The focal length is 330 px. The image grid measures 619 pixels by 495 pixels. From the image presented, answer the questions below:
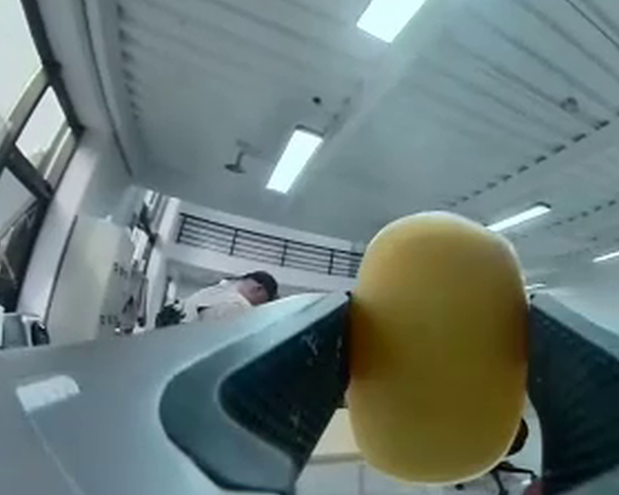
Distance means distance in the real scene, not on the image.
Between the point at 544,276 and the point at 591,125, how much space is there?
338.1 centimetres

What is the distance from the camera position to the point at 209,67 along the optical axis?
7.074 feet

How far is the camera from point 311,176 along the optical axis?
121.92 inches

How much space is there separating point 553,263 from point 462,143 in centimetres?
336.7

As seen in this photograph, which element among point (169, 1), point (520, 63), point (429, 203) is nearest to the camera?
point (520, 63)

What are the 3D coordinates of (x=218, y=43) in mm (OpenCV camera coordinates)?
(-643, -1178, 1910)

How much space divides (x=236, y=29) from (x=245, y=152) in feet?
4.918

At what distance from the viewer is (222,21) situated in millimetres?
1723

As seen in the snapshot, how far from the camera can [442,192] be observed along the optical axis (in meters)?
3.344

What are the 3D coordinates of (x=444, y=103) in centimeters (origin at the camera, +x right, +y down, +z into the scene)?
(87.1, -95.3, 198.3)

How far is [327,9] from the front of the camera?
4.858 ft

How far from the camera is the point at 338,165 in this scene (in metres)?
3.130

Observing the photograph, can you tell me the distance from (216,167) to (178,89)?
123.0 cm

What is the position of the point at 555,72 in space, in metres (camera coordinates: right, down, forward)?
(1.438, -1.010, 1.437)

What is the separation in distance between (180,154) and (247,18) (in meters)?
2.107

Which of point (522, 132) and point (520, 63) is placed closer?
point (520, 63)

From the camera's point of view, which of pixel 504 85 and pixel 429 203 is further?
pixel 429 203

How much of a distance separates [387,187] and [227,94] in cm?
183.0

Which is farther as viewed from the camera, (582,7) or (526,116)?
(526,116)

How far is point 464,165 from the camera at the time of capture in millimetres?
2734

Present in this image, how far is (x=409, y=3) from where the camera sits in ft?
3.280

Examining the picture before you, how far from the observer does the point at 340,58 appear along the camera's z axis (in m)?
1.810

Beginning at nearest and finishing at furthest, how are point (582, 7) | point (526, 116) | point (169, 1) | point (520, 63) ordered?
1. point (582, 7)
2. point (520, 63)
3. point (169, 1)
4. point (526, 116)
